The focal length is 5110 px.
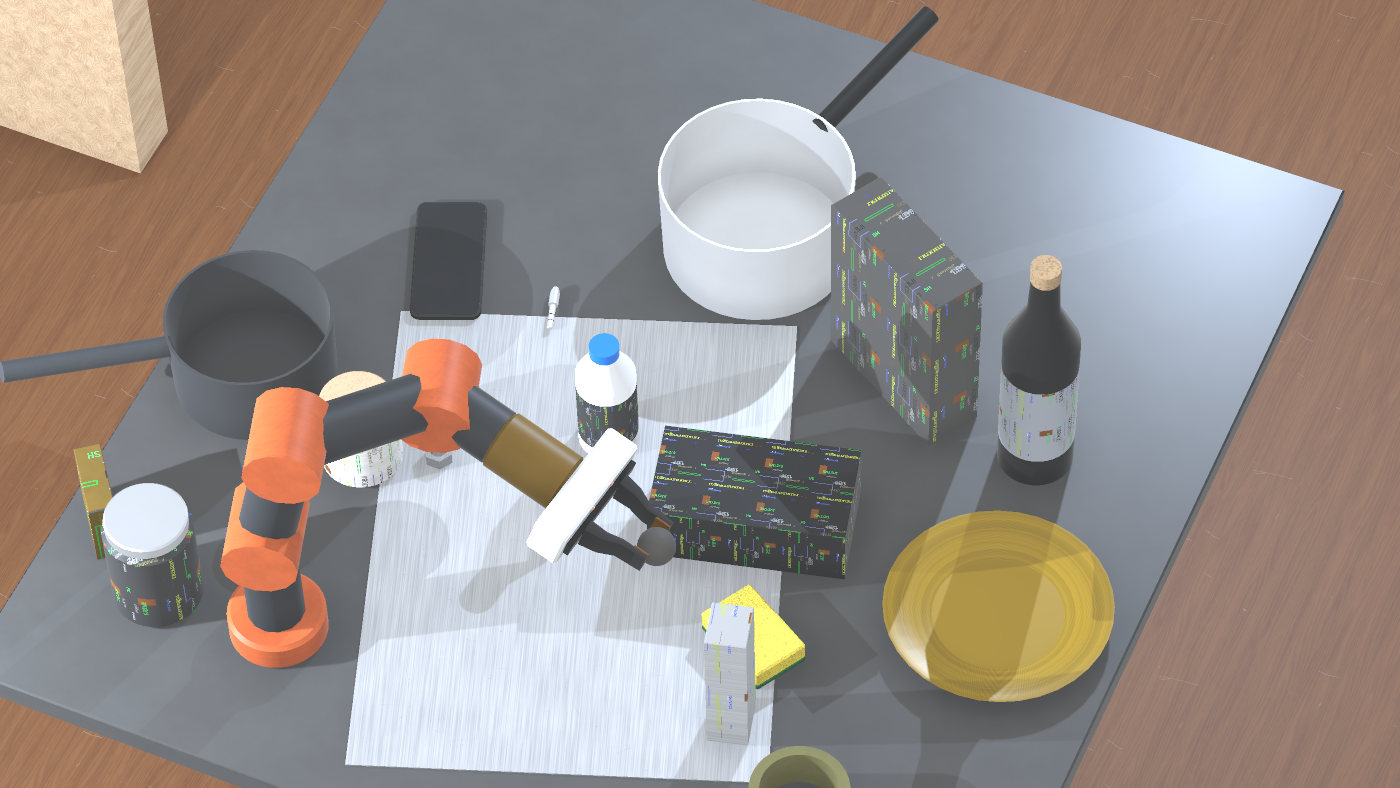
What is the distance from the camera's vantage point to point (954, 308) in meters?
4.935

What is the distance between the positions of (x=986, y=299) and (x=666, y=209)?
34.3cm

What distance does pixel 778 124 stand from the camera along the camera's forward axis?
5237mm

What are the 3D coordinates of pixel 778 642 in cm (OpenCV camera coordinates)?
(7.6, 23.9, 491.8)

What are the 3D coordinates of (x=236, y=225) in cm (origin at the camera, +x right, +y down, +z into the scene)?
(-55.1, -20.0, 606.6)

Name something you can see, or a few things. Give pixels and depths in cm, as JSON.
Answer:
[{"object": "ball", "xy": [657, 545], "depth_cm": 477.7}, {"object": "box", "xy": [730, 673], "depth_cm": 478.3}]

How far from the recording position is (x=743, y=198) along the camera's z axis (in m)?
5.279

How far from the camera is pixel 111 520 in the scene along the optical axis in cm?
489.3

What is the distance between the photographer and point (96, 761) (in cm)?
561.6

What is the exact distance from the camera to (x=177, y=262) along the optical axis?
19.796ft

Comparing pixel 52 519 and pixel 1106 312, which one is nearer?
pixel 1106 312

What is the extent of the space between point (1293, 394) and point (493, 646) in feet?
4.301

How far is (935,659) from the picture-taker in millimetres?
4923

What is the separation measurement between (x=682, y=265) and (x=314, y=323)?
0.378 m

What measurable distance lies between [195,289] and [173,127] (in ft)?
3.449

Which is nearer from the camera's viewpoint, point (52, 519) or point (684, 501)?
point (684, 501)

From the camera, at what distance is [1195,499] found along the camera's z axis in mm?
5045

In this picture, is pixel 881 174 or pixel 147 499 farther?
pixel 881 174
